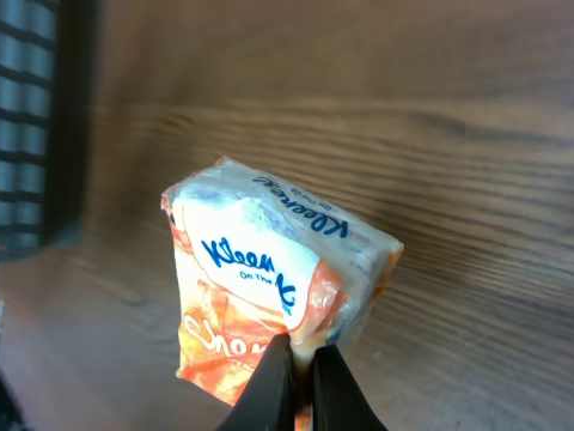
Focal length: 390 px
- depth reading for the point at x=153, y=405: 12.5 in
- the point at x=532, y=97-the point at x=4, y=230 closer to camera: the point at x=532, y=97
- the point at x=31, y=86 depth estimate: 14.5 in
- distance from the point at x=31, y=86 to the point at x=4, y=230: 5.3 in
- camera distance the point at x=0, y=103 minus the point at x=305, y=317: 10.4 in
